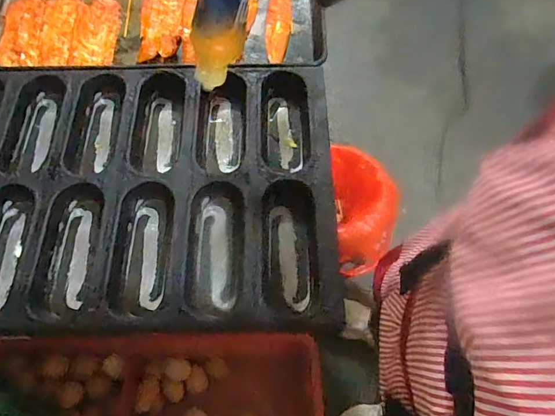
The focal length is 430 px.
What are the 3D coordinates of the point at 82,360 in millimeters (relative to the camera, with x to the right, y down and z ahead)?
(-344, 267, 779)

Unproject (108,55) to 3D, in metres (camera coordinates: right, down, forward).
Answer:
(-0.294, -0.267, 0.732)

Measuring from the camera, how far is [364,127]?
1.627 m

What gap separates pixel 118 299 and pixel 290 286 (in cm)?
21.8

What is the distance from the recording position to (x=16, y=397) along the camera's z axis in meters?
0.711

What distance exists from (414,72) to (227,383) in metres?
1.516

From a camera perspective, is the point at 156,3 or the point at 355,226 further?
the point at 355,226

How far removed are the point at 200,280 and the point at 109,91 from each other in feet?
1.142

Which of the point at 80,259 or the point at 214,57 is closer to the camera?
the point at 214,57

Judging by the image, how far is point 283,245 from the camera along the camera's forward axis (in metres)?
0.596

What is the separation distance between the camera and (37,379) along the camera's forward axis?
2.419ft

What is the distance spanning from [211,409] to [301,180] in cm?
49.1

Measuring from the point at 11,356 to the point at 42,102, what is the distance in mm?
425

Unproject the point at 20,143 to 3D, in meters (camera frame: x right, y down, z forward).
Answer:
(-0.394, -0.100, 0.651)

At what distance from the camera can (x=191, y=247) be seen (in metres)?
0.583

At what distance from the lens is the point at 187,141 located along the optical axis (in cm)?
62.7

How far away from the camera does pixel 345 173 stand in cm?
124.3

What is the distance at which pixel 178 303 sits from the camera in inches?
21.46

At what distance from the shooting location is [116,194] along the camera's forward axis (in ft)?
1.915

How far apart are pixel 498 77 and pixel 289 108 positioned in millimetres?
1505

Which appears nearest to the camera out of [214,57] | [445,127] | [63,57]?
[214,57]

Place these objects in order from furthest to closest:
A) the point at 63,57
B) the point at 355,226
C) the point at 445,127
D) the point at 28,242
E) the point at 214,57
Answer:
the point at 445,127 > the point at 355,226 > the point at 63,57 > the point at 28,242 > the point at 214,57

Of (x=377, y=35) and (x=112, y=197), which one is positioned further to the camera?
(x=377, y=35)
